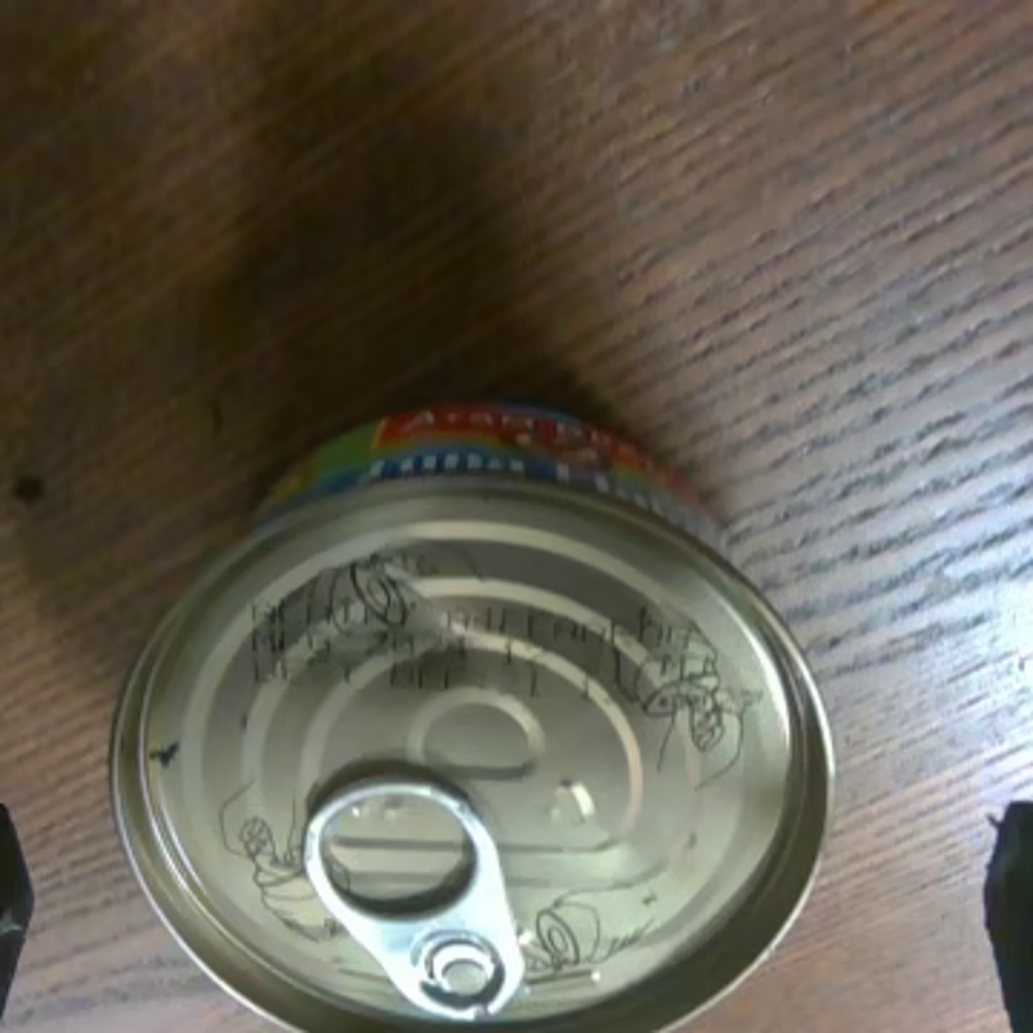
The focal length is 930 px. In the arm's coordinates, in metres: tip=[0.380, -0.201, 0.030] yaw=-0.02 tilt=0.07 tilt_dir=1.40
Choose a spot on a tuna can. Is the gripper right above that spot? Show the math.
Tuna can: at (474, 758)
Spot straight below the gripper: (511, 805)
Offset right in the image ≈ -0.003 m
Offset up in the image ≈ 0.006 m
Image right, in the arm's axes = (cos(yaw), sin(yaw)) = (cos(-0.02), sin(-0.02)) = (1.000, -0.020)
Image up, in the arm's axes = (-sin(yaw), cos(yaw)) = (0.020, 1.000)
Move = offset right * image right + offset up * image up = -0.003 * (1.000, -0.020) + 0.006 * (0.020, 1.000) = (-0.003, 0.006) m
Target = tip + move = (0.380, -0.201) + (-0.003, 0.006) = (0.377, -0.195) m
Distance to move = sqrt((-0.003)^2 + 0.006^2) = 0.007 m
Lined up (within 0.02 m)? 0.007 < 0.02, so yes
